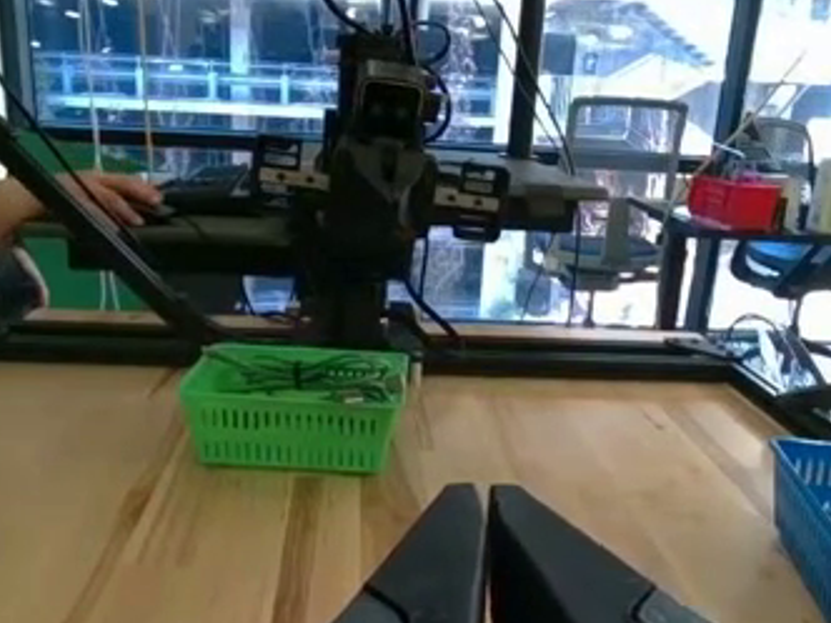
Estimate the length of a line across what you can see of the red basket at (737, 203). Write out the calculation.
Actual span ≈ 26.2 cm
Opposite edges: (688, 199), (778, 210)
Apparent span = sqrt((778 - 688)^2 + (210 - 199)^2) = 91 px
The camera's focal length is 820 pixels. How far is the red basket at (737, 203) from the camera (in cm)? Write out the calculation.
Depth = focal length * actual span / apparent span = 820 * 26.2 / 91 = 236.1 cm
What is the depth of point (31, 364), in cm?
73.3
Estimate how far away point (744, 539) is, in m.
0.505
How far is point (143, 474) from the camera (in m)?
0.542
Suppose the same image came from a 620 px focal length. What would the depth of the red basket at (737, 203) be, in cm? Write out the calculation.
Depth = focal length * actual span / apparent span = 620 * 26.2 / 91 = 178.5 cm
